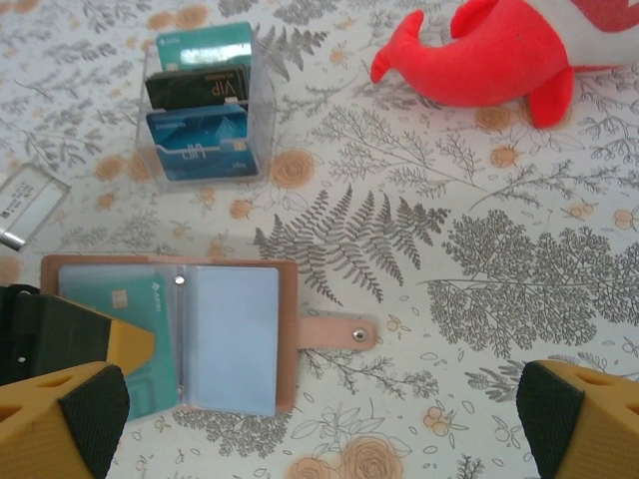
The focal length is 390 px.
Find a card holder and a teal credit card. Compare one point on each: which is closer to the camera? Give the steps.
Card holder: pixel (238, 333), depth ≈ 25.4 cm
Teal credit card: pixel (196, 49), depth ≈ 33.7 cm
Comparison: 25.4 < 33.7
Closer to the camera: card holder
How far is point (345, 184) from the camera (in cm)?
33.2
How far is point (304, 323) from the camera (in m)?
0.275
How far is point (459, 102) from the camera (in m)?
0.317
